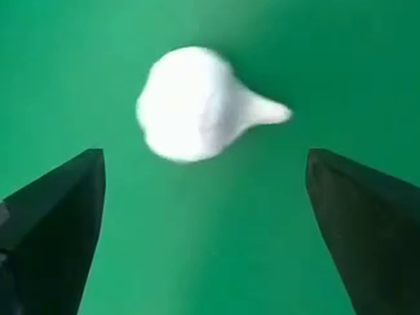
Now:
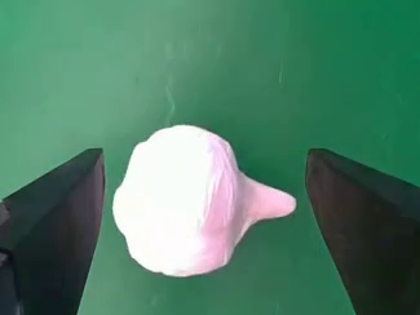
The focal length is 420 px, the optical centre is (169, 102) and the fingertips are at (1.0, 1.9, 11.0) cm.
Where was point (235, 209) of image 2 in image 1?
[224, 117]
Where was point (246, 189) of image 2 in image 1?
[241, 101]
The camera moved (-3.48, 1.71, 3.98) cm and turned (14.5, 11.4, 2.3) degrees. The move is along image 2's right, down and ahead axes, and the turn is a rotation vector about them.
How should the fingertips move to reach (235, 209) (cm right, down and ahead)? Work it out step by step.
In image 1: (224, 117)
Lens distortion: small
Corrected for the turn = (224, 117) rotated by (-14.5, -11.4, -2.3) degrees = (143, 226)
Shift in x = 143 - 235 = -92 px
Pixels from centre = 143 - 169 = -26 px
Depth = (focal length × move right - pixels from centre × move ahead) / shift = (420 × (-3.48) - (-26) × 3.98) / (-92) = (-1461.6 - (-103.48)) / (-92) = -1358.12 / (-92) = 14.8 cm
Right of the camera = (x - centre x) × depth / focal length = (235 - 169) × 14.8 / 420 = 2.3 cm
Down from the camera = (y - centre y) × depth / focal length = (209 - 102) × 14.8 / 420 = 3.8 cm
From the fingertips = (right, down, depth) - fingertips = (2.3, 3.8, 14.8) - (1.0, 1.9, 11.0) = (1.3, 1.9, 3.8) cm
Between the fingers? no
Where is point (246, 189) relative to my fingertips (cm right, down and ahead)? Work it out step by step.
In image 1: (241, 101)
Lens distortion: small
Corrected for the turn = (241, 101) rotated by (-14.5, -11.4, -2.3) degrees = (159, 208)
Shift in x = 159 - 246 = -87 px
Pixels from centre = 159 - 169 = -10 px
Depth = (focal length × move right - pixels from centre × move ahead) / shift = (420 × (-3.48) - (-10) × 3.98) / (-87) = (-1461.6 - (-39.8)) / (-87) = -1421.8 / (-87) = 16.3 cm
Right of the camera = (x - centre x) × depth / focal length = (246 - 169) × 16.3 / 420 = 3.0 cm
Down from the camera = (y - centre y) × depth / focal length = (189 - 102) × 16.3 / 420 = 3.4 cm
From the fingertips = (right, down, depth) - fingertips = (3.0, 3.4, 16.3) - (1.0, 1.9, 11.0) = (2.0, 1.5, 5.3) cm
Between the fingers? no
